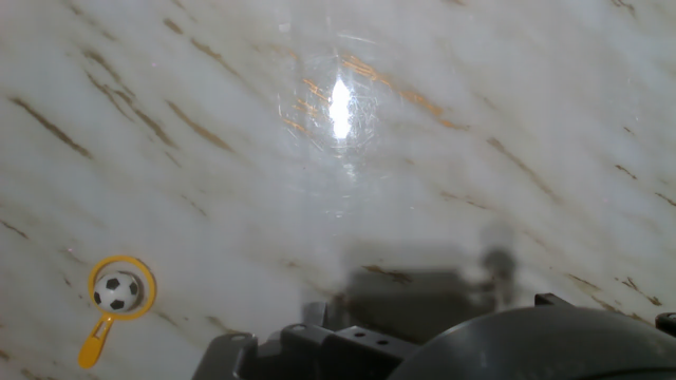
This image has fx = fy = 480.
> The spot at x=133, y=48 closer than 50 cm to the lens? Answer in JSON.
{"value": true}
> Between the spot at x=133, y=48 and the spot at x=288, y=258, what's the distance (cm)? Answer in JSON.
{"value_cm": 23.2}
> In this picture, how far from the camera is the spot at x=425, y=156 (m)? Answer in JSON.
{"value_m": 0.427}
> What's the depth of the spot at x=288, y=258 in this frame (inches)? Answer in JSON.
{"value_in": 16.9}
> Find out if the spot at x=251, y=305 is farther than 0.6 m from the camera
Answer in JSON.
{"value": false}
